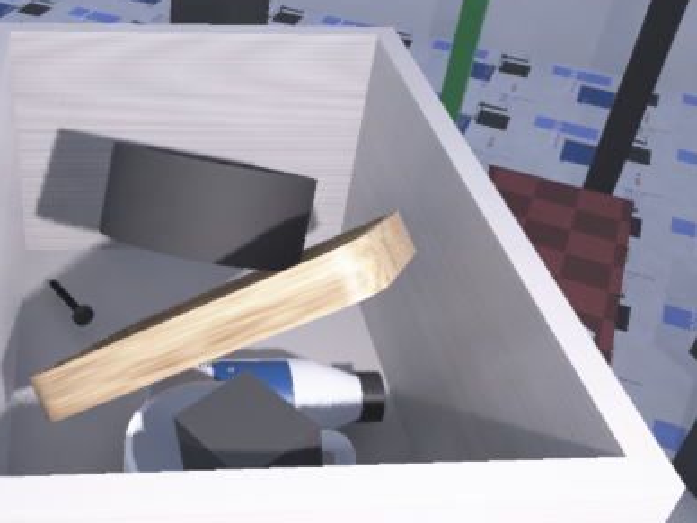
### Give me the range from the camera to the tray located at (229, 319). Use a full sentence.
The distance from the camera to the tray located at (229, 319) is 15.2 inches.

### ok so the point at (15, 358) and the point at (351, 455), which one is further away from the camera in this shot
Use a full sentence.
Measured from the camera, the farther of the point at (15, 358) and the point at (351, 455) is the point at (15, 358).

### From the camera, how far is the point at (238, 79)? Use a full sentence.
From the lens, the point at (238, 79) is about 23.9 inches away.

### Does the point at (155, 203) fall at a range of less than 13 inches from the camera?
no

